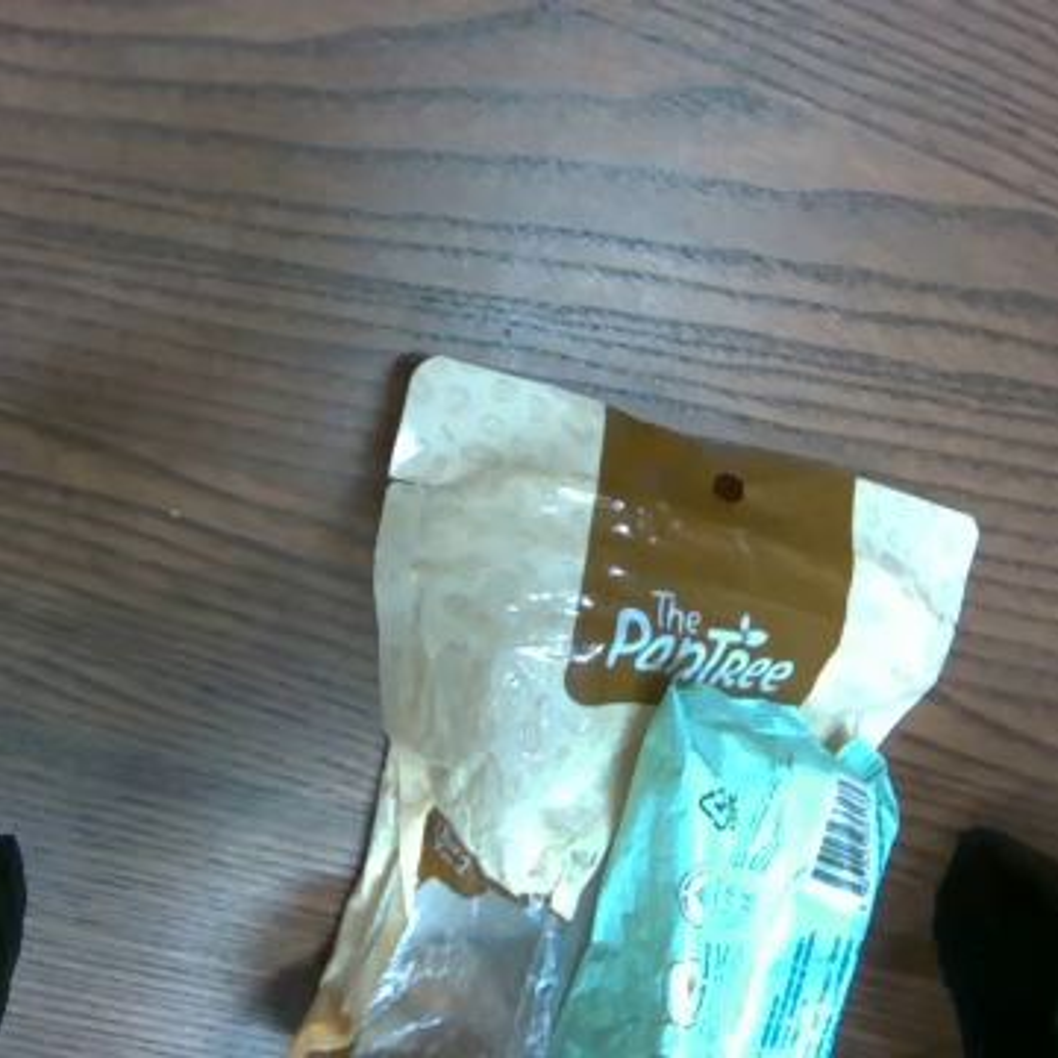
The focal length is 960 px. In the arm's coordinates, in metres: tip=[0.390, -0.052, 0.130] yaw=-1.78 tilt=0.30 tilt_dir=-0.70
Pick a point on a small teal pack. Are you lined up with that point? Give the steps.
Small teal pack: pixel (756, 833)
Going straight down, the gripper lands at: (391, 595)
Gap right in the picture: about 0.075 m
Gap up in the picture: about -0.049 m
Picture right, in the arm's axes = (cos(yaw), sin(yaw)) = (cos(-1.78), sin(-1.78)) = (-0.208, -0.978)
Picture up, in the arm's axes = (-sin(yaw), cos(yaw)) = (0.978, -0.208)
Move = gap right * picture right + gap up * picture up = 0.075 * (-0.208, -0.978) + (-0.049) * (0.978, -0.208) = (-0.064, -0.063) m
New position = tip + move = (0.390, -0.052) + (-0.064, -0.063) = (0.326, -0.115) m
Length of the move = sqrt((-0.064)^2 + (-0.063)^2) = 0.090 m
Lined up (within 0.02 m)? 0.090 >= 0.02, so no
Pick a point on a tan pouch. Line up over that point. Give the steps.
Tan pouch: pixel (621, 556)
Going straight down, the gripper lands at: (391, 595)
Gap right in the picture: about 0.047 m
Gap up in the picture: about 0.008 m
Picture right, in the arm's axes = (cos(yaw), sin(yaw)) = (cos(-1.78), sin(-1.78)) = (-0.208, -0.978)
Picture up, in the arm's axes = (-sin(yaw), cos(yaw)) = (0.978, -0.208)
Move = gap right * picture right + gap up * picture up = 0.047 * (-0.208, -0.978) + 0.008 * (0.978, -0.208) = (-0.002, -0.048) m
New position = tip + move = (0.390, -0.052) + (-0.002, -0.048) = (0.388, -0.100) m
Length of the move = sqrt((-0.002)^2 + (-0.048)^2) = 0.048 m
Lined up to begin with (within 0.02 m)? 0.048 >= 0.02, so no
